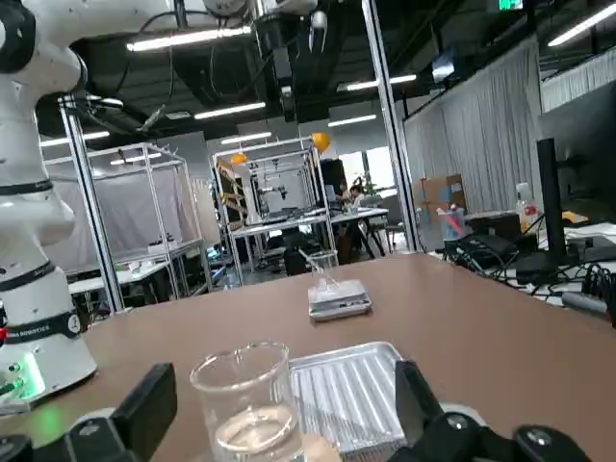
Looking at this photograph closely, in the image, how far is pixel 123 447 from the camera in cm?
8.5

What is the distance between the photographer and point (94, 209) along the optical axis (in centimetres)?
138.4

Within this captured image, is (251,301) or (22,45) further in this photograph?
(251,301)

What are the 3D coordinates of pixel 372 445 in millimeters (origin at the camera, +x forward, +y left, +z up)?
(400, -68, -230)

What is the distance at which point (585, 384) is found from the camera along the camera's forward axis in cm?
45.0

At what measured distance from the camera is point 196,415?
1.799 feet

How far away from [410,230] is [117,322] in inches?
42.57

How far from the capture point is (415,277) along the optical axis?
107.0cm

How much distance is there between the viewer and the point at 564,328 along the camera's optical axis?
0.596 meters

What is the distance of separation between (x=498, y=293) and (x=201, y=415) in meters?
0.651

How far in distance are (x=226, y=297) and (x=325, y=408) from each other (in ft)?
2.802

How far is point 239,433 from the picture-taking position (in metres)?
0.211

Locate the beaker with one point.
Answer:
(249, 399)

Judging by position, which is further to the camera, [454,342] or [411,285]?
[411,285]

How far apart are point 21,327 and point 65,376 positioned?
0.410 feet

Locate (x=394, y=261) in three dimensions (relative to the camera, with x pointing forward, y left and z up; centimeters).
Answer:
(134.2, -30.5, -10.3)

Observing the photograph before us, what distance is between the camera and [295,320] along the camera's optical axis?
892 millimetres

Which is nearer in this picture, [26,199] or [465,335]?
[465,335]
